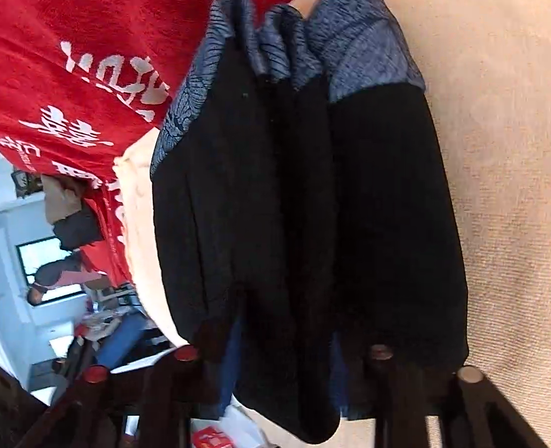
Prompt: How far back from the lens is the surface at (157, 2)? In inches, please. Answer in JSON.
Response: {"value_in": 5.9}

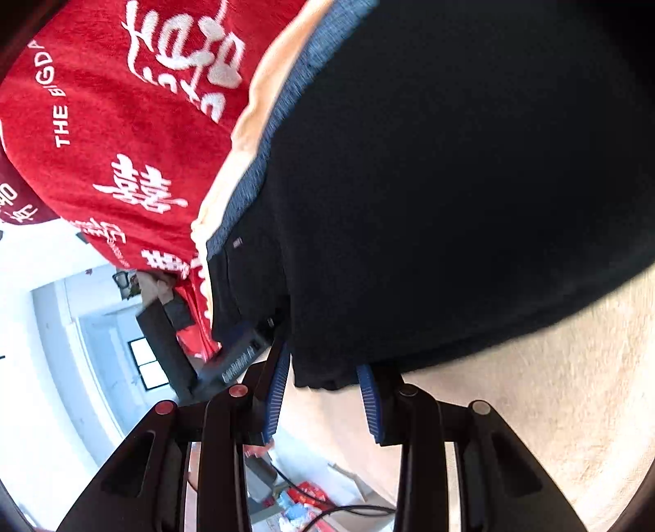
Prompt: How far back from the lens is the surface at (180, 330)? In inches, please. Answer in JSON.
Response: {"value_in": 52.8}

